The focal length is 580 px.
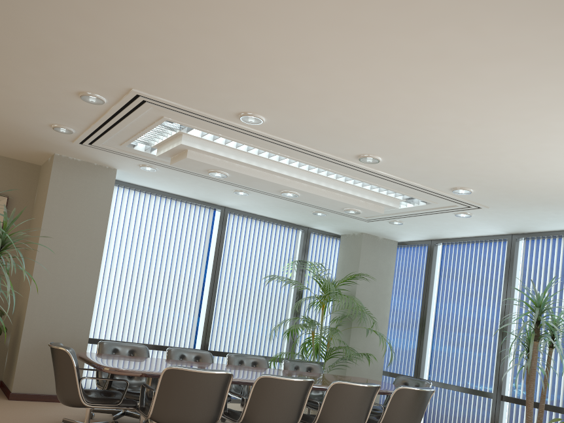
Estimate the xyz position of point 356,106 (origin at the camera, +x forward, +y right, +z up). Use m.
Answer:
(4.52, 0.57, 0.79)

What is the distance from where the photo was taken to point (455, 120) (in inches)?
178

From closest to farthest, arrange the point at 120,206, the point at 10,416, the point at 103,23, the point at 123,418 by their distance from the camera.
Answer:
the point at 103,23 < the point at 10,416 < the point at 123,418 < the point at 120,206

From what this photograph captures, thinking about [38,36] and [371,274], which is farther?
[371,274]

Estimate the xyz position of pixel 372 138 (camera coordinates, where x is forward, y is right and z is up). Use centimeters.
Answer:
(516, 79, 64)

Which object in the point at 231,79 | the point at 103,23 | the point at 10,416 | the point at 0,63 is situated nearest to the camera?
the point at 103,23

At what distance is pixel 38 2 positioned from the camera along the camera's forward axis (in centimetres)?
359

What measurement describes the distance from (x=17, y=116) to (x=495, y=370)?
681cm

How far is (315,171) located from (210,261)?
3.17 meters

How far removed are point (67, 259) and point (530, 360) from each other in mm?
5710

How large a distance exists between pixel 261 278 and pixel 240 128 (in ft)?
15.0

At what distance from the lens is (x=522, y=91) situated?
390cm

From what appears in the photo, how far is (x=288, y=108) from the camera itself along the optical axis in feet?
15.6

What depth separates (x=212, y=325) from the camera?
29.4 feet

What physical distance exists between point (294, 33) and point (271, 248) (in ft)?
20.8

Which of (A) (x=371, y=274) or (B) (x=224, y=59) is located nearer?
(B) (x=224, y=59)

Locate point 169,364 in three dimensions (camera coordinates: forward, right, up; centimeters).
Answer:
(589, -118, -160)

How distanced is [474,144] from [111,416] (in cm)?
488

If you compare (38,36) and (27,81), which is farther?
(27,81)

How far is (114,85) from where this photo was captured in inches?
187

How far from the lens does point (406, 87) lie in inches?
161

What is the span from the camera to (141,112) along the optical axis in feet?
17.3

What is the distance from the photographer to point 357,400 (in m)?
5.60
